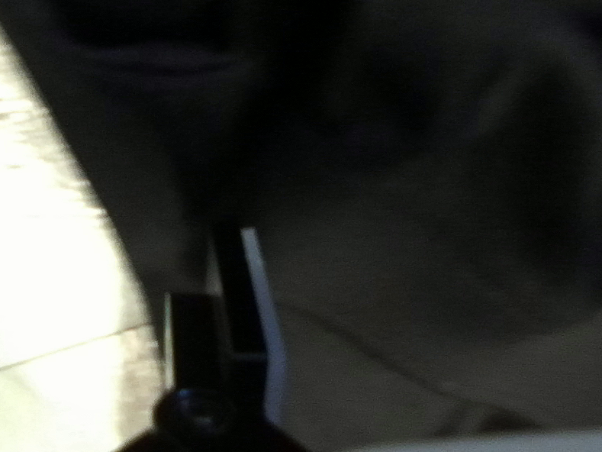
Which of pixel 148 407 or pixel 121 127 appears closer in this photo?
pixel 121 127

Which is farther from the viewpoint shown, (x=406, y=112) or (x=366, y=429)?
(x=366, y=429)

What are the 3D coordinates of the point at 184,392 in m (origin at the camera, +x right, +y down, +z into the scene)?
(-0.015, 0.021, 0.104)

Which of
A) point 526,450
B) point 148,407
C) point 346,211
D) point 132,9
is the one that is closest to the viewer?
point 526,450

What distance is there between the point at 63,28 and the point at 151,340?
0.245 ft

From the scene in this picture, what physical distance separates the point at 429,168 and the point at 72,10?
76mm

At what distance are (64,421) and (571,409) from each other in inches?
4.85

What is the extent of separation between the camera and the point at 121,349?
186mm

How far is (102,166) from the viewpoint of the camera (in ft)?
0.529

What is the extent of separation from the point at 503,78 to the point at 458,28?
0.045 ft

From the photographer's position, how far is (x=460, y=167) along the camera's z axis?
0.568ft

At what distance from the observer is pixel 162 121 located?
158mm

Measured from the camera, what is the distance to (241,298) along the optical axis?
0.120 m

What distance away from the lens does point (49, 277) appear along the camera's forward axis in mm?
172

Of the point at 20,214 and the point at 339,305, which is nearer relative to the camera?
the point at 20,214

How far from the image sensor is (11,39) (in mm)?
146

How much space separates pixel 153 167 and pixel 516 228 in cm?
7.6

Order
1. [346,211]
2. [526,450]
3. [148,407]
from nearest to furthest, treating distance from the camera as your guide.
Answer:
[526,450] < [346,211] < [148,407]

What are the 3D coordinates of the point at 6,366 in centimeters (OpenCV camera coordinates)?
(-6.7, 3.3, 18.1)

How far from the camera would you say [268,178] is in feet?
0.550

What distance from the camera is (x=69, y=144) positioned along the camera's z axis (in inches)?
6.24

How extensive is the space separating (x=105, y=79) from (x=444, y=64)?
0.207ft

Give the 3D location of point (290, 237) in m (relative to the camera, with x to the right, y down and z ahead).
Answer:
(-0.003, 0.002, 0.173)
